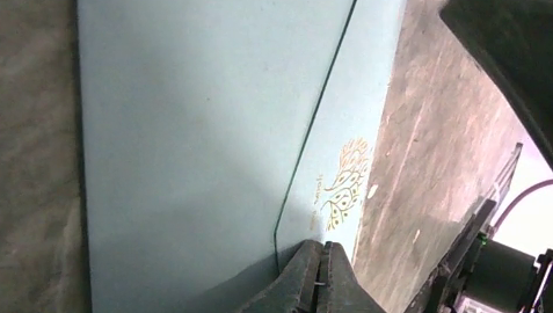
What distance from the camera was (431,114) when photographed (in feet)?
0.72

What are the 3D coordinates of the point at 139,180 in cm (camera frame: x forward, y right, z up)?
(8.4, -2.2, -0.4)

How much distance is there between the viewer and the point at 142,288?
3.65 inches

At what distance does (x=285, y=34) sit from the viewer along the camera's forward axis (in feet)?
0.34

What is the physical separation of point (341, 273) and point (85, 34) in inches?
2.75

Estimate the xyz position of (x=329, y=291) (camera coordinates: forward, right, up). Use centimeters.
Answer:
(9.8, 1.1, -2.7)

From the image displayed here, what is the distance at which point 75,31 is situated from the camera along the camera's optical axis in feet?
0.22

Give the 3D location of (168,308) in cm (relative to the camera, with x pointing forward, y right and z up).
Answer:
(10.1, -2.1, -3.0)

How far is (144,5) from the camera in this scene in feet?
0.24

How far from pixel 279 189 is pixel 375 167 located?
6.6cm

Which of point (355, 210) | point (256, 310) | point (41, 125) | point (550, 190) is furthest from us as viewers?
point (550, 190)

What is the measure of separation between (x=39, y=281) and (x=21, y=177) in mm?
17

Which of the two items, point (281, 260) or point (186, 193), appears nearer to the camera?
point (186, 193)

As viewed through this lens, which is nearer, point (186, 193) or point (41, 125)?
point (41, 125)

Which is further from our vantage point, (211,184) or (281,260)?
(281,260)

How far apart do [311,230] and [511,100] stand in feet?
0.22

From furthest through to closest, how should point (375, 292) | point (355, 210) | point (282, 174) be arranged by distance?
point (375, 292), point (355, 210), point (282, 174)

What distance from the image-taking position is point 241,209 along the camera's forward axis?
0.11 meters

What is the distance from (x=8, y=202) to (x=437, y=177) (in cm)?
24.6

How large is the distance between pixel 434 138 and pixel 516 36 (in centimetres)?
12.3

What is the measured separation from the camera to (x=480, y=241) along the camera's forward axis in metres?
0.46

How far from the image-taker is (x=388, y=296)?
269 millimetres

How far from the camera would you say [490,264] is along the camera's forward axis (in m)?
0.44
